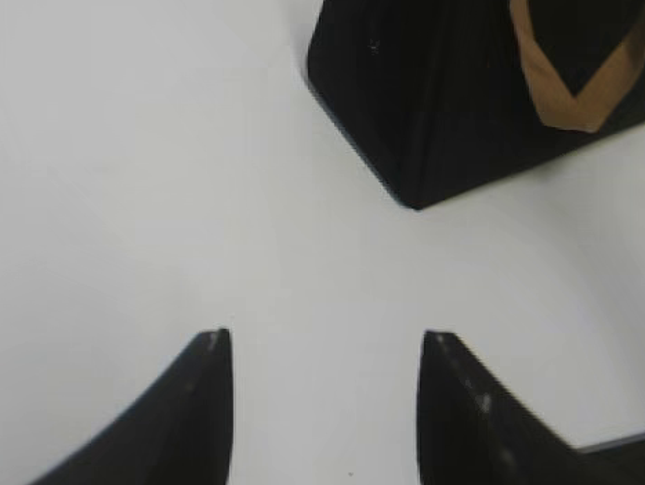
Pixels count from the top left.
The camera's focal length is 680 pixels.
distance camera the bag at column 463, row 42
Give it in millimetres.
approx. 367mm
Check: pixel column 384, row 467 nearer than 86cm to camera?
yes
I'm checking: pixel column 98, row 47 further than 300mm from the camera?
yes
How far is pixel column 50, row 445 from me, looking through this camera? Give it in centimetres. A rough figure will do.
approx. 34cm
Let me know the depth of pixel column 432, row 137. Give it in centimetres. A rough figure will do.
approx. 41cm
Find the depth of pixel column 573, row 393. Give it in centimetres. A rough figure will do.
approx. 39cm
